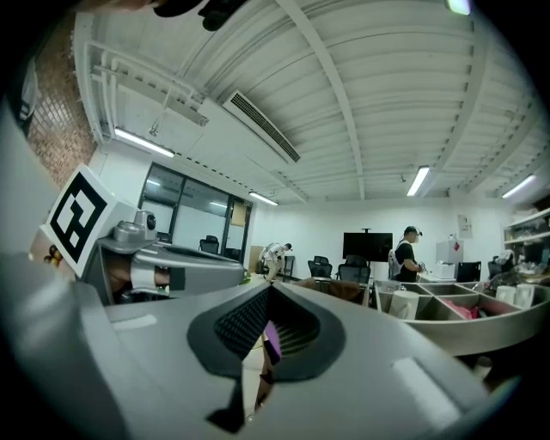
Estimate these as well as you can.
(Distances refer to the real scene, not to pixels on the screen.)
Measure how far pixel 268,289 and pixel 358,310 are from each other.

0.073m

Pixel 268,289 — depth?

0.100m

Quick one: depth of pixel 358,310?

0.061m

